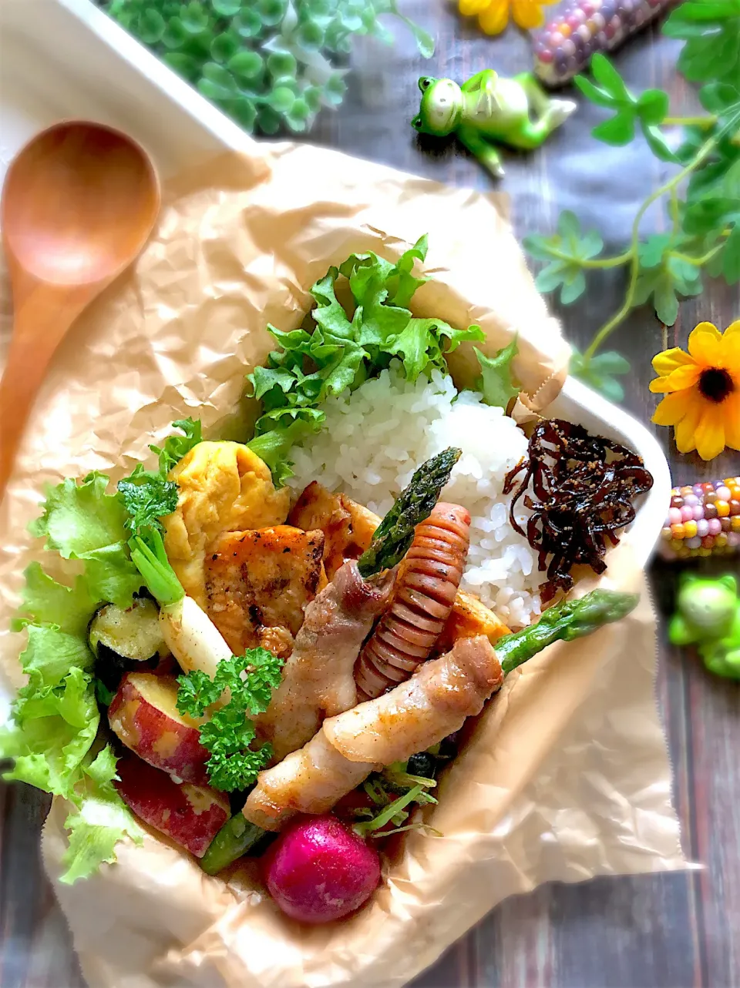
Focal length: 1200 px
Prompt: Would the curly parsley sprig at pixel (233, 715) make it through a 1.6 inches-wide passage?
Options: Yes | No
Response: Yes

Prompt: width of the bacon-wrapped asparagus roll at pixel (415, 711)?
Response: 0.7 inches

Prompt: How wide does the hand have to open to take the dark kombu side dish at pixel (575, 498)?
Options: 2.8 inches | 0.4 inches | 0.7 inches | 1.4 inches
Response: 1.4 inches

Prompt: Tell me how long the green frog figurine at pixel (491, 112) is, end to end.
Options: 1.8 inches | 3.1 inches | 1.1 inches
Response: 1.8 inches

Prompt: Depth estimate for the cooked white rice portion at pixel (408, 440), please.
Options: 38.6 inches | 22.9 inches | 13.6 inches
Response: 13.6 inches

